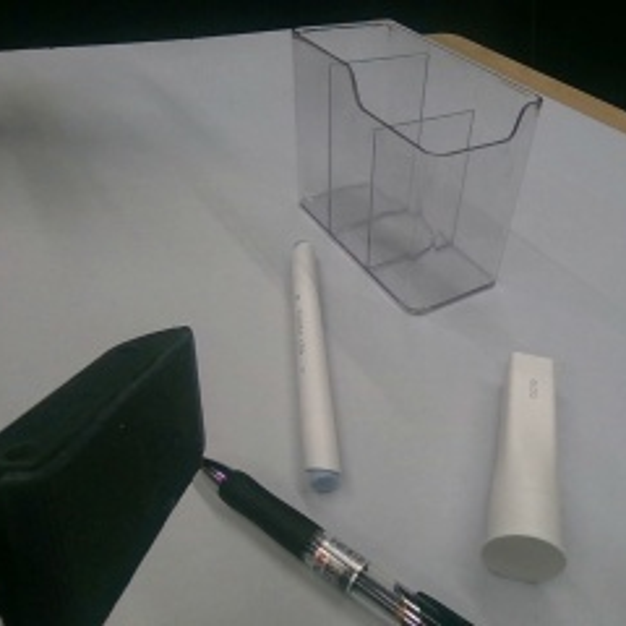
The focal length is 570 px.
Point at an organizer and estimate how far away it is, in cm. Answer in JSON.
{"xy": [400, 79], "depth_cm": 29.4}
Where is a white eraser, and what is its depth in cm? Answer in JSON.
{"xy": [522, 549], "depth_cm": 17.4}
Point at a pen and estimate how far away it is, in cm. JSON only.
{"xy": [337, 564], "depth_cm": 17.5}
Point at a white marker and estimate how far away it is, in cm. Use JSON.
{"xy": [314, 397], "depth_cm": 22.4}
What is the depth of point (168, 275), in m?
0.289
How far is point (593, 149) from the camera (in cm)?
45.7
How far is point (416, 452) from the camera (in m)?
0.221
